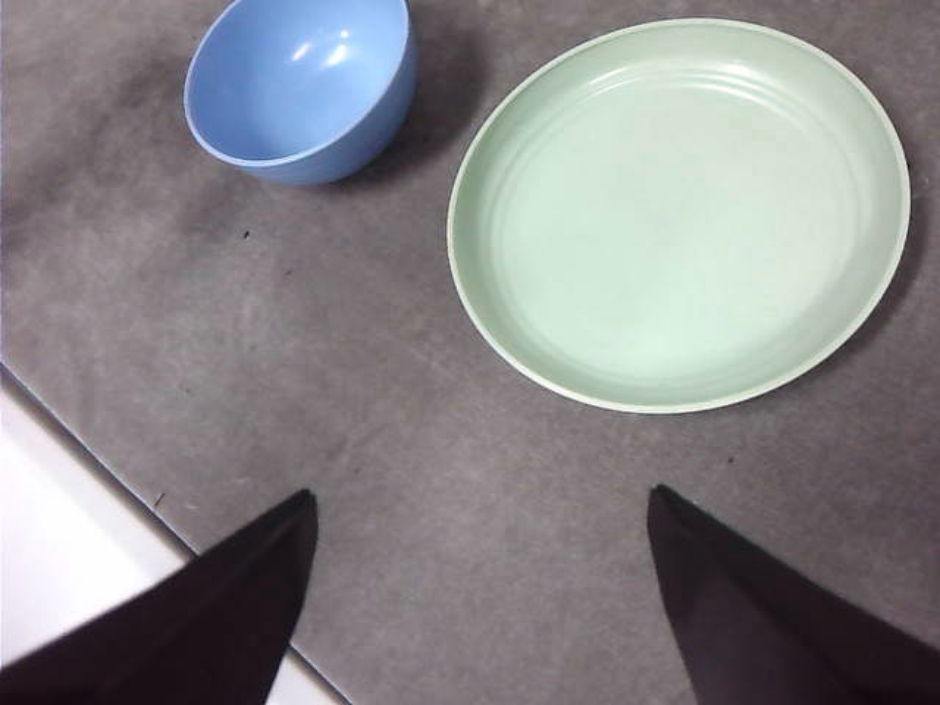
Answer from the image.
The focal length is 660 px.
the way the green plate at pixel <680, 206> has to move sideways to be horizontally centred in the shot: left.
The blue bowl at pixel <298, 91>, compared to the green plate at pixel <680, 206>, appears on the left side in the image.
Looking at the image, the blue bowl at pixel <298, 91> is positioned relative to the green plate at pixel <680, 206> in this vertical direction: up.
